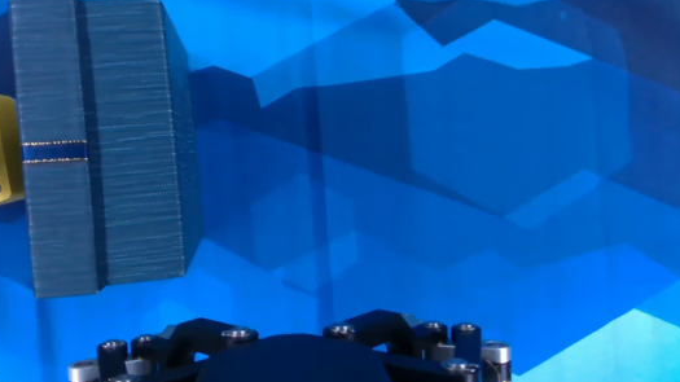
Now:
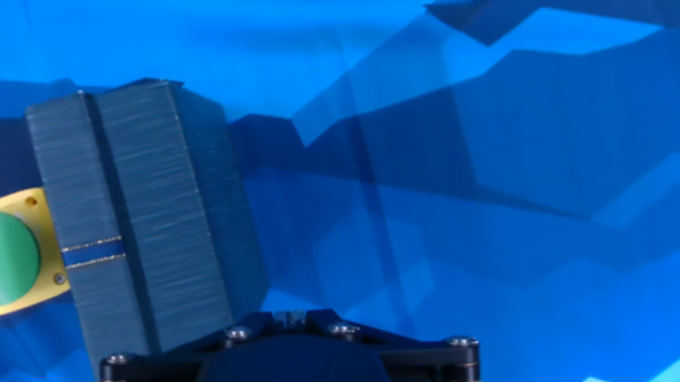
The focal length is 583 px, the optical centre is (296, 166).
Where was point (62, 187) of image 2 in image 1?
[35, 81]
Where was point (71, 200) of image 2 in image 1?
[42, 95]
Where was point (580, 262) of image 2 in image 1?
[490, 254]
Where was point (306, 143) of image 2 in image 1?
[262, 104]
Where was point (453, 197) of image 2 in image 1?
[390, 178]
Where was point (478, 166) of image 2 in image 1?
[416, 153]
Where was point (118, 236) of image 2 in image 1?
[84, 140]
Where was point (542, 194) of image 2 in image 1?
[467, 188]
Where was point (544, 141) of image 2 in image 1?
[477, 141]
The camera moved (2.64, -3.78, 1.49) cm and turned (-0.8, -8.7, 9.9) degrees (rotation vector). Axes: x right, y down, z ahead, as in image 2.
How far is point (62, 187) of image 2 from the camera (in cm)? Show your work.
Same point in image 1: (35, 81)
Lens distortion: small
With the camera's turn undone = (35, 81) rotated by (0.8, 8.7, -9.9) degrees = (124, 114)
Shift in y = 114 - 187 = -73 px
Pixels from centre = 114 - 166 = -52 px
Depth = (focal length · move down - pixels from centre · move ahead) / shift = (583 · (-3.78) - (-52) · 1.49) / (-73) = (-2203.74 - (-77.48)) / (-73) = -2126.26 / (-73) = 29.1 cm
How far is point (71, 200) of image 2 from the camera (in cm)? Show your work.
Same point in image 1: (42, 95)
Lens distortion: small
With the camera's turn undone = (42, 95) rotated by (0.8, 8.7, -9.9) degrees = (132, 126)
Shift in y = 126 - 200 = -74 px
Pixels from centre = 126 - 166 = -40 px
Depth = (focal length · move down - pixels from centre · move ahead) / shift = (583 · (-3.78) - (-40) · 1.49) / (-74) = (-2203.74 - (-59.6)) / (-74) = -2144.14 / (-74) = 29.0 cm
